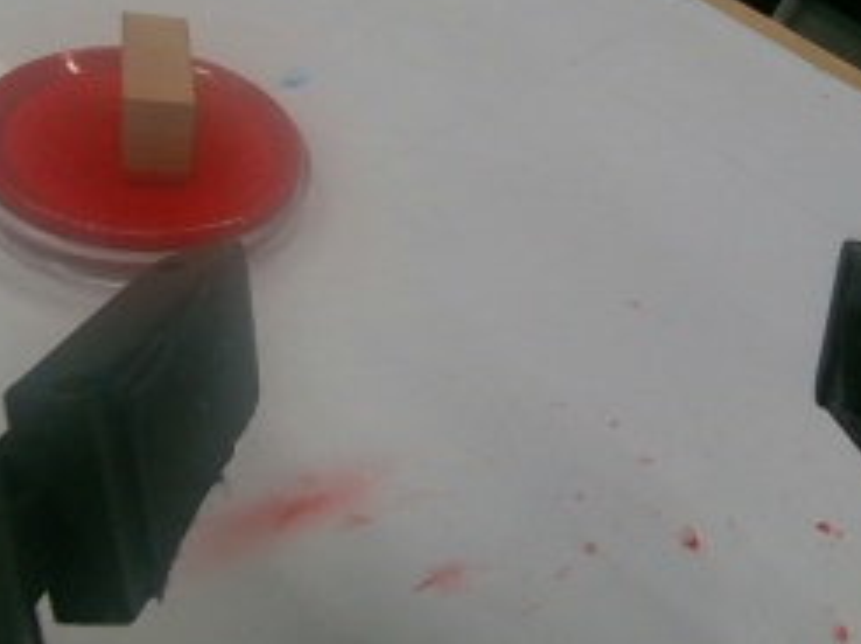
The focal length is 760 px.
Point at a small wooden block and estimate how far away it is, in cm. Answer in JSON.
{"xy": [155, 127], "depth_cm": 16.7}
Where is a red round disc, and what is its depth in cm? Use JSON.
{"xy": [43, 113], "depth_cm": 18.2}
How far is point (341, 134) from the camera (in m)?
0.236
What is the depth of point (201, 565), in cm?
13.4
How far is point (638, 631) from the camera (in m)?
0.151
